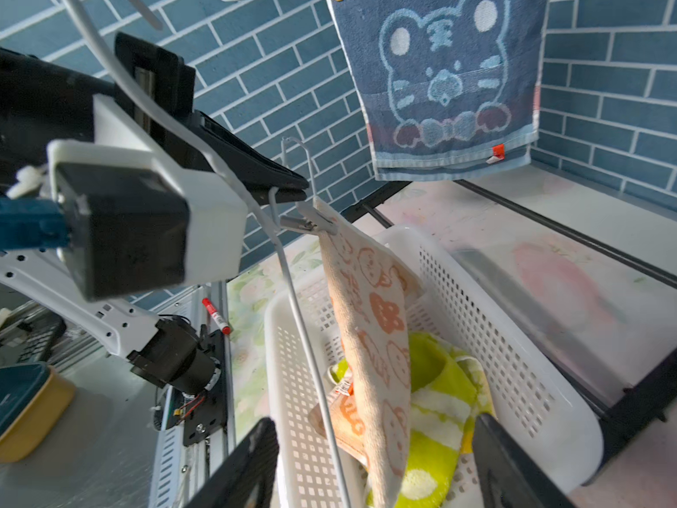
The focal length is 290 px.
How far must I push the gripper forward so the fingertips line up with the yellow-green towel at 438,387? 7 in.
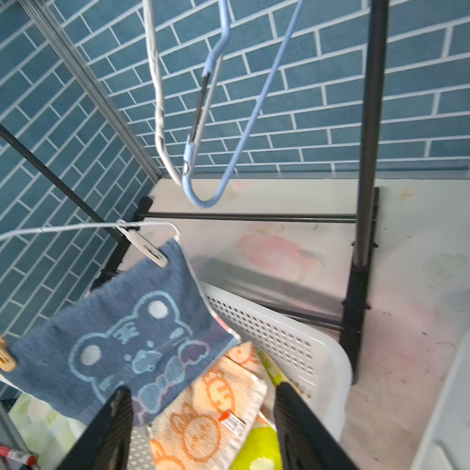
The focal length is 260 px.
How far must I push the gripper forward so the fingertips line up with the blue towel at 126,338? 8 in.
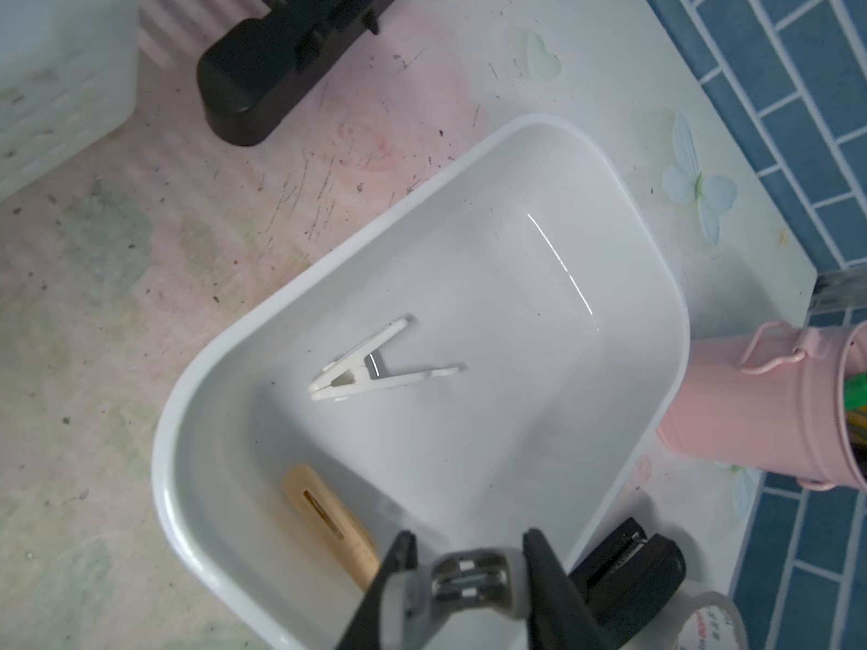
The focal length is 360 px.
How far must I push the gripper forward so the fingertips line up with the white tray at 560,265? 7 in.
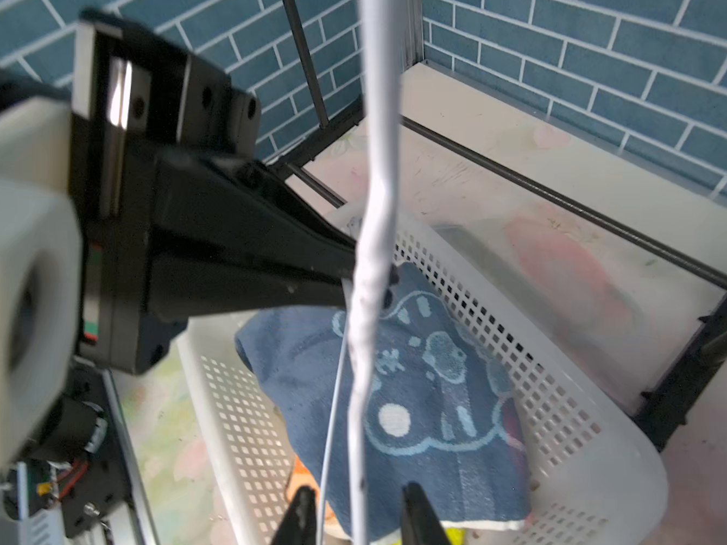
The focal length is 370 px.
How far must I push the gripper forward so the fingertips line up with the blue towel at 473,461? 5 in.
